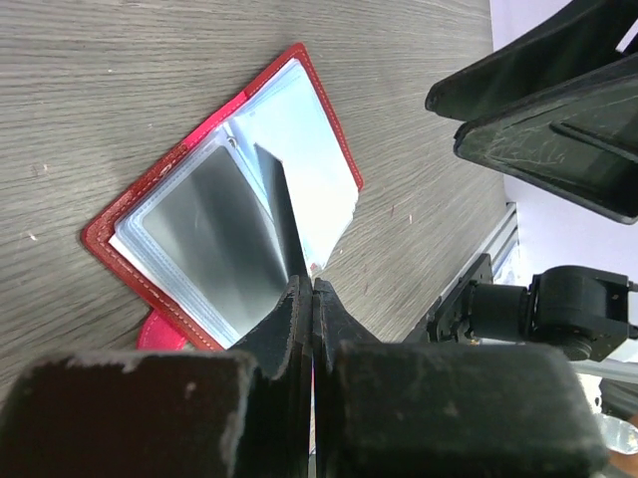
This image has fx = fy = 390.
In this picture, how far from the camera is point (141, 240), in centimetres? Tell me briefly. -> Estimated at 15.0 centimetres.
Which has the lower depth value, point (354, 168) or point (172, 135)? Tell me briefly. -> Point (172, 135) is nearer.
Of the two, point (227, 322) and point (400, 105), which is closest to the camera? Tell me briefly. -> Closer: point (227, 322)
